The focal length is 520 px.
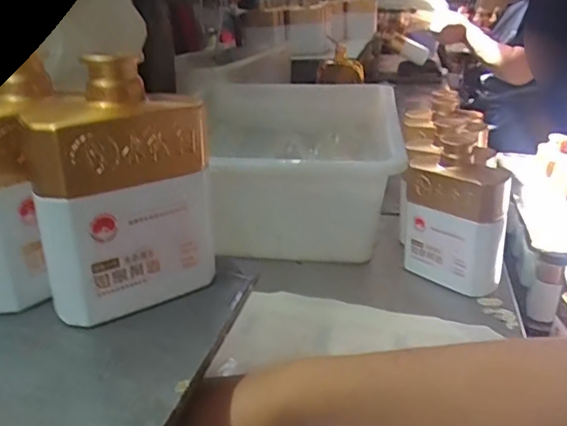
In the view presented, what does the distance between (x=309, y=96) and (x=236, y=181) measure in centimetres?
50.9

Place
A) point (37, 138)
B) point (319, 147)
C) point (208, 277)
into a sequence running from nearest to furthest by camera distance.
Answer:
point (37, 138), point (208, 277), point (319, 147)

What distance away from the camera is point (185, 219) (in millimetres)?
354

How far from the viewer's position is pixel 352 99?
3.254 feet

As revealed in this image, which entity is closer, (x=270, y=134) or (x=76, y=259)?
(x=76, y=259)

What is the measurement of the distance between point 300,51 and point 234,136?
46.5 cm

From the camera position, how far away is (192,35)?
5.016 feet

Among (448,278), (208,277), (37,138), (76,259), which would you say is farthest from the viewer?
(448,278)

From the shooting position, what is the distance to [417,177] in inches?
22.90

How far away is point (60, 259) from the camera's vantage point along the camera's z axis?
329mm

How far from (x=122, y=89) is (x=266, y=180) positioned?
31.0 cm

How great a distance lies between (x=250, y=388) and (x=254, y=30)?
4.343 ft

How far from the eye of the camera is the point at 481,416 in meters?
0.289

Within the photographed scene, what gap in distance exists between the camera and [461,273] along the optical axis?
1.885 ft

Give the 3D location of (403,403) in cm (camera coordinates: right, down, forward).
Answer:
(7.0, 11.1, 30.3)

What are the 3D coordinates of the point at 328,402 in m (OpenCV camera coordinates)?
(0.027, 0.114, 0.312)

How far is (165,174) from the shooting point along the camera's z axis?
0.333 metres

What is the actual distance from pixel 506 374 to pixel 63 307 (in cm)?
27.8

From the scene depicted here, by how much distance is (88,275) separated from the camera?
1.075ft

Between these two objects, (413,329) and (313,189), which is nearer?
(413,329)

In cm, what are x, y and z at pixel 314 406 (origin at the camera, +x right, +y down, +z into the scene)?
(1.9, 11.6, 31.3)

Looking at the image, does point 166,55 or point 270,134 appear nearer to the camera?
point 166,55

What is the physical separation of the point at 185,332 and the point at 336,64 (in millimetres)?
967
